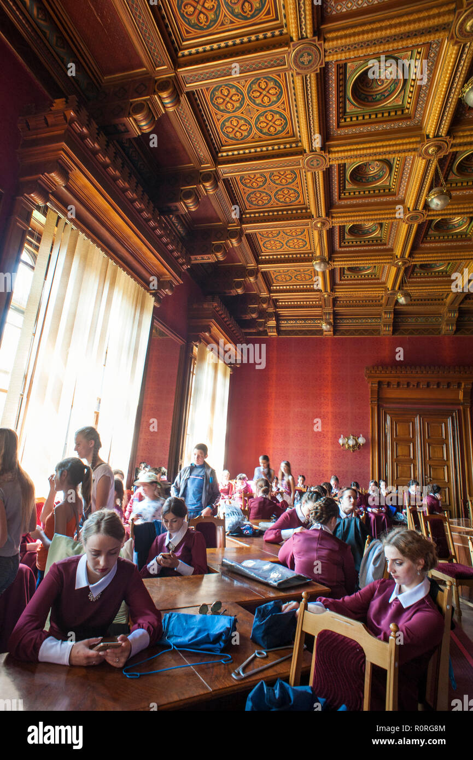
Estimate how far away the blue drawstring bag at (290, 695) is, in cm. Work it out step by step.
Endpoints: (246, 699), (324, 699)
True span ≈ 26.1 cm
Apparent span = 324 - 246 = 78 px
Focal length ≈ 400 px
Distance = focal length × true span / apparent span = 400 × 26.1 / 78 = 133.8 cm
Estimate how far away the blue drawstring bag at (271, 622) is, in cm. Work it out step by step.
Endpoints: (273, 600), (273, 648)
True span ≈ 20.3 cm
Apparent span = 648 - 600 = 48 px
Distance = focal length × true span / apparent span = 400 × 20.3 / 48 = 169.2 cm
